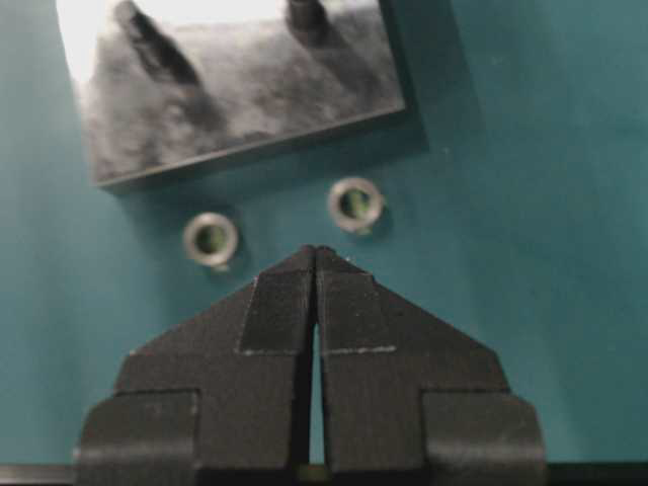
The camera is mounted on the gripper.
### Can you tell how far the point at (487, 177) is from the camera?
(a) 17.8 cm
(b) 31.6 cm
(b)

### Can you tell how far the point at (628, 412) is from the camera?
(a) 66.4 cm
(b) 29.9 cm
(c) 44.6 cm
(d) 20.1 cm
(b)

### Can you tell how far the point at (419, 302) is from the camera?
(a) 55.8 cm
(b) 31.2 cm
(b)

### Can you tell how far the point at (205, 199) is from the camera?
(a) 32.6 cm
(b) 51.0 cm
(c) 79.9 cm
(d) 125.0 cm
(a)

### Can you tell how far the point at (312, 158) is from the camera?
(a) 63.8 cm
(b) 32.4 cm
(b)

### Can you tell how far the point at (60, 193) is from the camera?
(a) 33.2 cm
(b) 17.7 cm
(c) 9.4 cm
(a)

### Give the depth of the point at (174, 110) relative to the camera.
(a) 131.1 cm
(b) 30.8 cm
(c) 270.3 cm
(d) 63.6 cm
(b)

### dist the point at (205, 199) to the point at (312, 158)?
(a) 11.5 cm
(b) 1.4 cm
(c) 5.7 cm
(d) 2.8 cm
(c)

